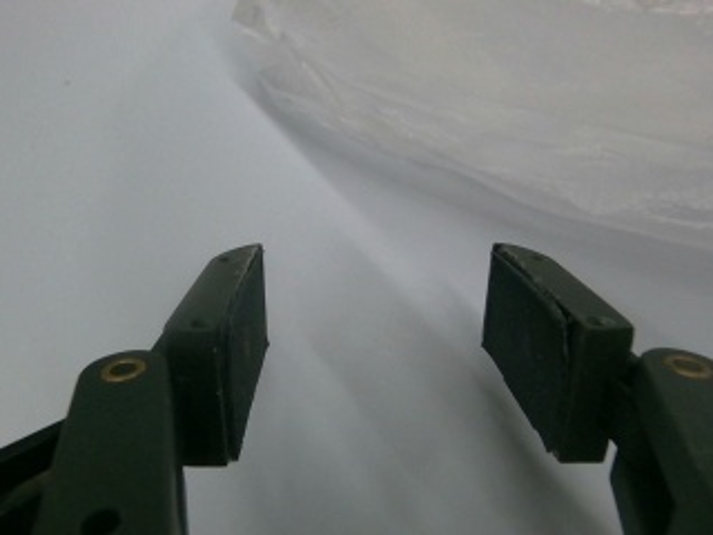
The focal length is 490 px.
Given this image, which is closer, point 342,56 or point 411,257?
point 411,257

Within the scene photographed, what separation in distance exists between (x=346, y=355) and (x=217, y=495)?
1.77 inches

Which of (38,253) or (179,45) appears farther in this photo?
(179,45)

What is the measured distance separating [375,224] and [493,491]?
7.5 centimetres

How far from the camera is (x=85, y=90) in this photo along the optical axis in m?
0.196

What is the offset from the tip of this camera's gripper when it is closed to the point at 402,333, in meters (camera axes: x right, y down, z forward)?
(0.005, 0.010, 0.012)

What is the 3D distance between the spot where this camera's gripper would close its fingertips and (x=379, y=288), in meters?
0.019

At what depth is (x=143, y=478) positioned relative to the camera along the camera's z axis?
50 mm

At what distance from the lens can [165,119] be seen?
0.585 feet

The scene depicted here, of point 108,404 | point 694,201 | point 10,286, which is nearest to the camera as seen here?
point 108,404

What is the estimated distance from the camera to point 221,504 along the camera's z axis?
0.112 metres

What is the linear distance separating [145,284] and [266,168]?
0.052 metres

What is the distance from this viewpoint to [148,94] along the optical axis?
0.187 metres

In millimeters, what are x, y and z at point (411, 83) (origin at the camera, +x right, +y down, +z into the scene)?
(18, -61, 161)

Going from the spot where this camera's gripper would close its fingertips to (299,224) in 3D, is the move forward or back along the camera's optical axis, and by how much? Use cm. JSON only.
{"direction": "forward", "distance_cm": 3.4}

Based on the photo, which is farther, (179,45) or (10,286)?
(179,45)

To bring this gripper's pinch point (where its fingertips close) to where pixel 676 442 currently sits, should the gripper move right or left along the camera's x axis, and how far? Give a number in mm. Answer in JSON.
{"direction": "right", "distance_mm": 30}

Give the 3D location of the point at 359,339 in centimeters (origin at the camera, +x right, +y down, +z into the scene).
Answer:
(0.1, 1.9, 12.6)

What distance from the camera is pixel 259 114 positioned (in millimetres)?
170

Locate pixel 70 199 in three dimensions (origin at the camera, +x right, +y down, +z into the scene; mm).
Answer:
(-100, -24, 167)

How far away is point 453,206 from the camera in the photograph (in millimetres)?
140

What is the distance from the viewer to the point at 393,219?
0.141 meters

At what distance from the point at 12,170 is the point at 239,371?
0.162 metres

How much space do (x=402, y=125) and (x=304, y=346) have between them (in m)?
0.077

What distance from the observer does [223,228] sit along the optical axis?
0.150 metres

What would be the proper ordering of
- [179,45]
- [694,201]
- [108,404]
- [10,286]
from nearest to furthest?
[108,404] → [694,201] → [10,286] → [179,45]
